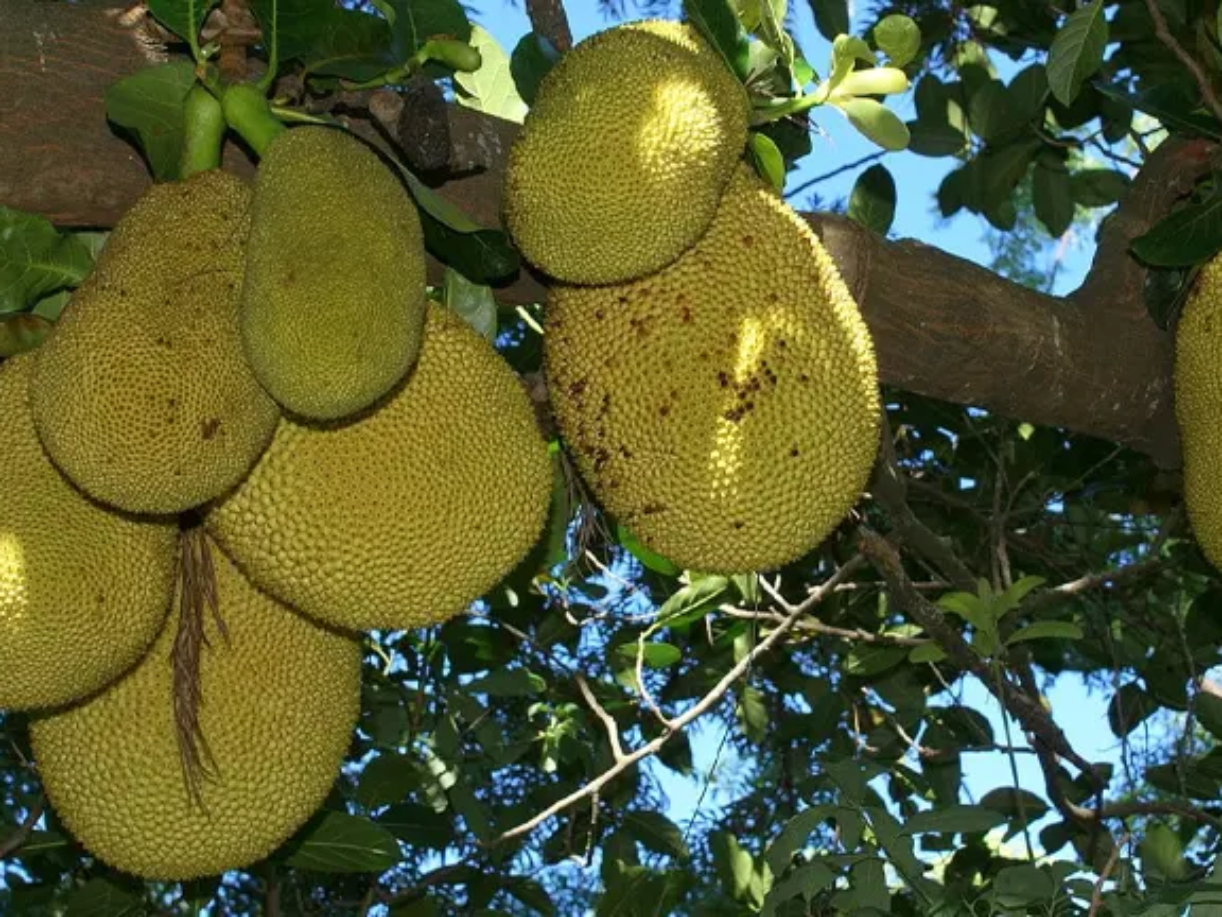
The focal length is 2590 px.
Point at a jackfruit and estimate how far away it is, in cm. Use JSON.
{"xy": [720, 391], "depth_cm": 212.8}
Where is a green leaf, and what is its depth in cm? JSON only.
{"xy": [9, 257], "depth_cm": 217.7}
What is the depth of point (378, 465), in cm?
202.7
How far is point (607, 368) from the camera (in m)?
2.180
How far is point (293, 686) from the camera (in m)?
2.205
